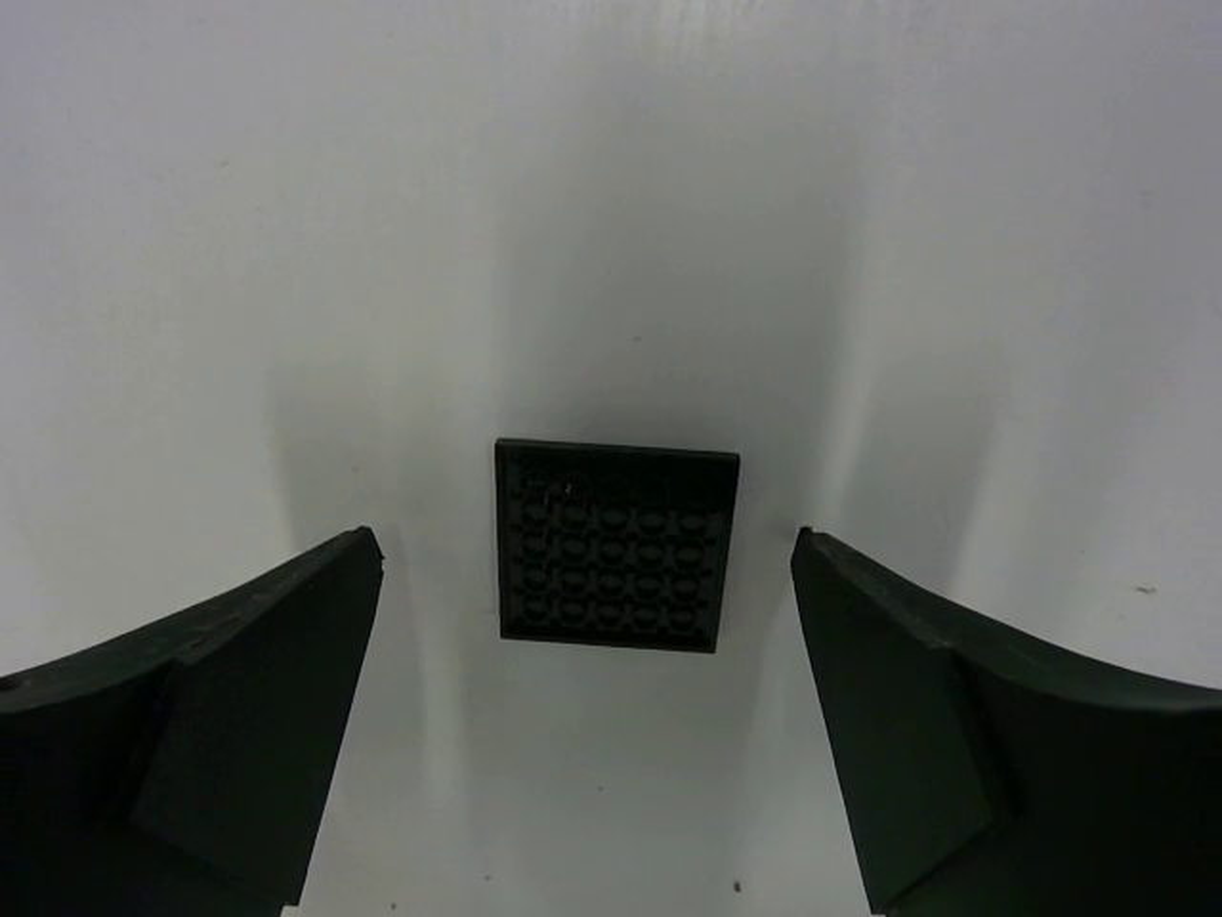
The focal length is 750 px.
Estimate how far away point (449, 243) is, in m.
0.132
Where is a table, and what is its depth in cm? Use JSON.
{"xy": [993, 268], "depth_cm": 12.8}
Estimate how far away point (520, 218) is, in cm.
12.9
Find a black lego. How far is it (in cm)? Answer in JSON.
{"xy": [615, 545], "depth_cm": 15.5}
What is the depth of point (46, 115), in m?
0.127
